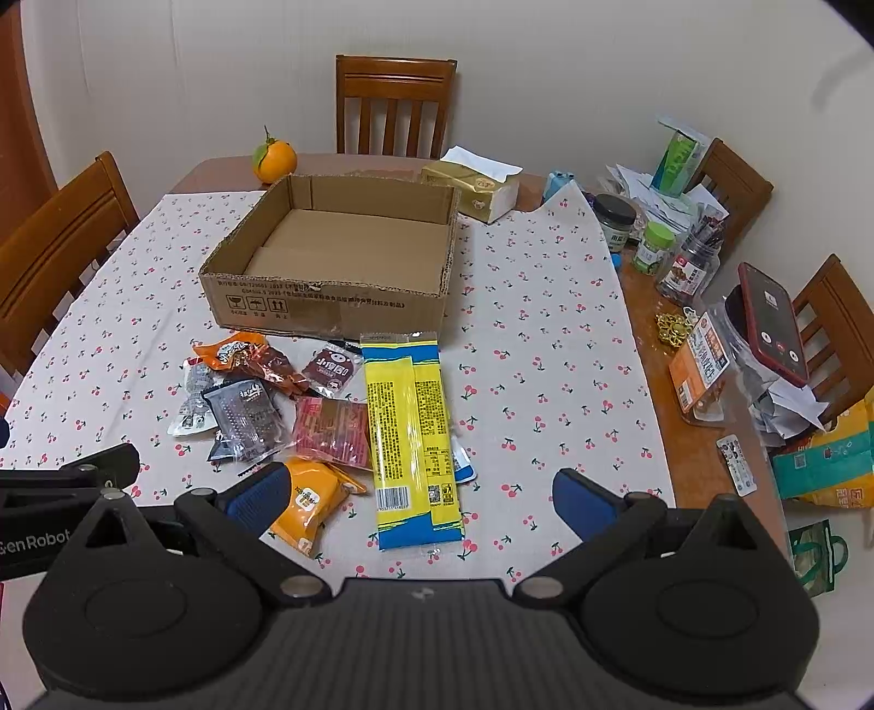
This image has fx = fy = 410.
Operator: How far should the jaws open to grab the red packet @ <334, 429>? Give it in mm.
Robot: Looks like 60 millimetres.
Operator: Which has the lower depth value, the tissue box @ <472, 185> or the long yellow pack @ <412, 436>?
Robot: The long yellow pack is closer to the camera.
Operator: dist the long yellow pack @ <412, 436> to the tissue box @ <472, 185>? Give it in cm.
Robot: approx 41.3 centimetres
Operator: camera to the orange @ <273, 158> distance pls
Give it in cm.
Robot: About 59.1 centimetres.
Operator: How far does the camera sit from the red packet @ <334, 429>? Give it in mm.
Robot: It's roughly 317 millimetres from the lens.
